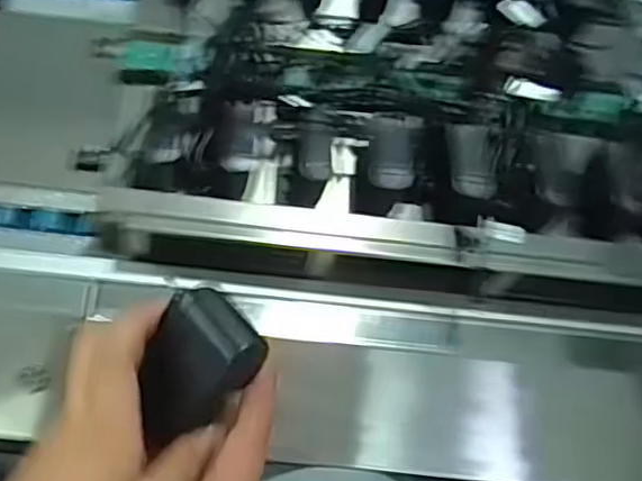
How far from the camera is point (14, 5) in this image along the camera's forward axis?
0.687 meters

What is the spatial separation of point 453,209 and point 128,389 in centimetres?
36.8

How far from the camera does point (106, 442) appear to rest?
29.2 centimetres

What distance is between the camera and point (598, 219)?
0.610 meters

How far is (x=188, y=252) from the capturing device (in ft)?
1.797

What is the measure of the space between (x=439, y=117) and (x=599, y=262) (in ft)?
0.555

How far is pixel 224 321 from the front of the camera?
12.64 inches

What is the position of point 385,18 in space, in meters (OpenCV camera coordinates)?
(0.054, -0.209, 0.702)

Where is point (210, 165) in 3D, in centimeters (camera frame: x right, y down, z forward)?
(-8.9, -5.9, 56.0)

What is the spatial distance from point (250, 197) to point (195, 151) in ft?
0.186

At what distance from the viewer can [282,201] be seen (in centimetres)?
57.9

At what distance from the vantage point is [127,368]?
30.3cm

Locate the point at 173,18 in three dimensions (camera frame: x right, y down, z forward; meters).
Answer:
(-0.141, -0.208, 0.663)

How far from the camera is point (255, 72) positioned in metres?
0.572

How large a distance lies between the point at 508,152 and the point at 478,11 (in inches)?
7.57

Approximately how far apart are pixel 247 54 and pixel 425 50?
0.572ft

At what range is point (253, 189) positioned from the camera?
0.571 meters

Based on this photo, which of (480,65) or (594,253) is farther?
(480,65)

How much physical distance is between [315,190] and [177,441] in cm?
29.1
